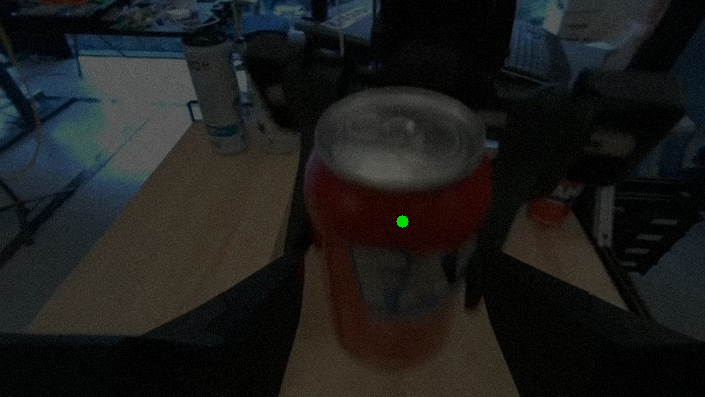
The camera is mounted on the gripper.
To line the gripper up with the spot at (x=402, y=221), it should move 0.3 cm to the right and 1.6 cm up.
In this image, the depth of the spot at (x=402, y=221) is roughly 10.2 cm.
